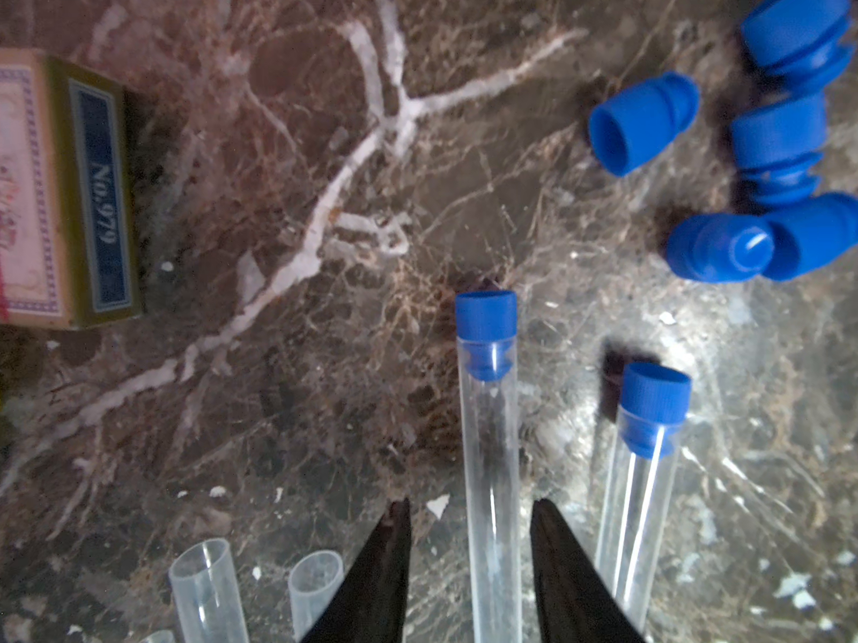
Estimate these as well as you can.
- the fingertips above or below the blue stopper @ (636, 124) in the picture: below
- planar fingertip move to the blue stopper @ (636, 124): right 36mm, then up 87mm
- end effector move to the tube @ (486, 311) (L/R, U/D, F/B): right 5mm, then up 50mm, then forward 14mm
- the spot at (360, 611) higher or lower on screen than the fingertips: lower
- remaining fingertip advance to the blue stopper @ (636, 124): 22mm
